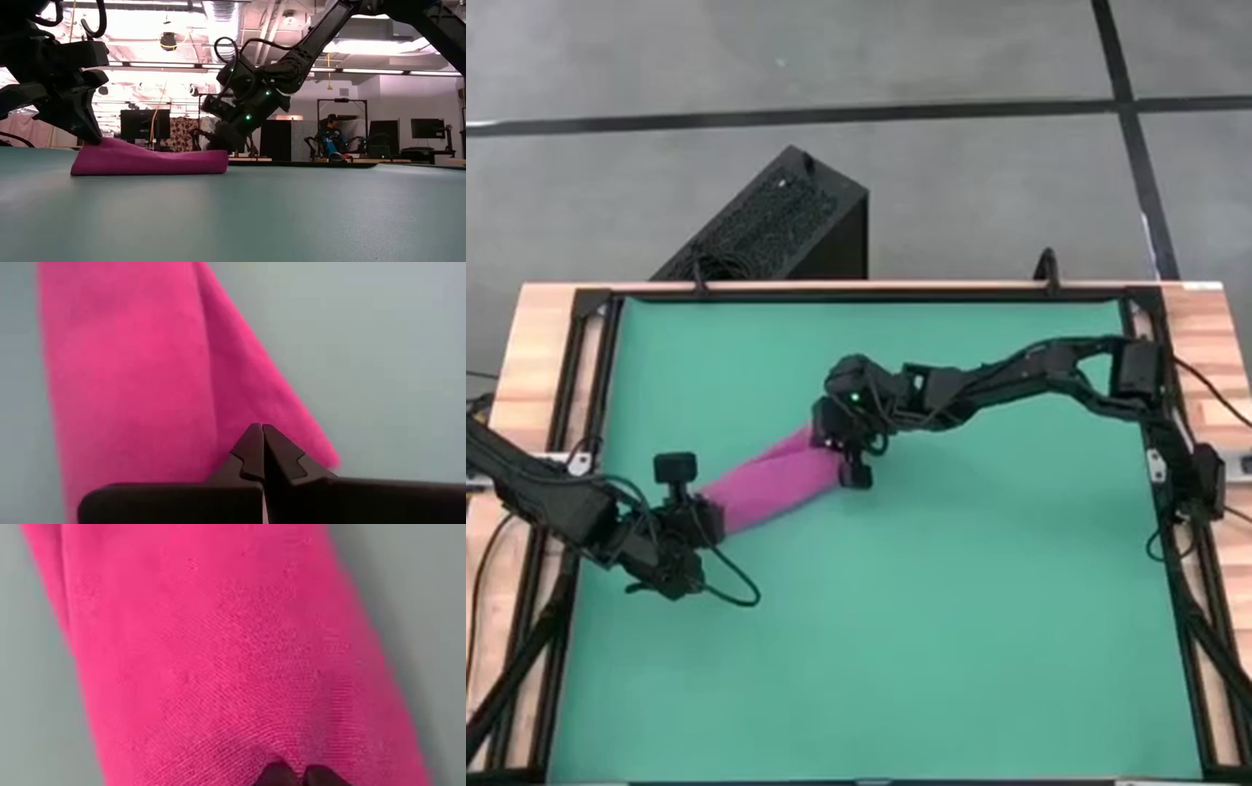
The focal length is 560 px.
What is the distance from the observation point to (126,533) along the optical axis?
155 millimetres

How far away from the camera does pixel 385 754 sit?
0.128m

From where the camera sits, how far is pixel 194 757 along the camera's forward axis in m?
0.128

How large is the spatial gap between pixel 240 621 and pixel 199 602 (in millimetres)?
12

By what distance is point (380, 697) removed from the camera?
0.132m

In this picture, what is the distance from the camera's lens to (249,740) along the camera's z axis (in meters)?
0.125

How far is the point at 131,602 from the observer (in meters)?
0.146

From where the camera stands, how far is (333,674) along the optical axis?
5.09 inches

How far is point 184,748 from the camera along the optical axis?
130 millimetres

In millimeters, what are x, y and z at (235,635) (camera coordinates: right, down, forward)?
(1, -4, 131)

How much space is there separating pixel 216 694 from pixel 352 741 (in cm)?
3.3

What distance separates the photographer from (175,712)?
0.436 ft

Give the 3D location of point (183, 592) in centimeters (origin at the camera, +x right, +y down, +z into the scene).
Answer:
(-1.2, -1.5, 14.0)

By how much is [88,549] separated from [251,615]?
55mm

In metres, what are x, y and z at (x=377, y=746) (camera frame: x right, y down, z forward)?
(0.033, 0.021, 0.128)
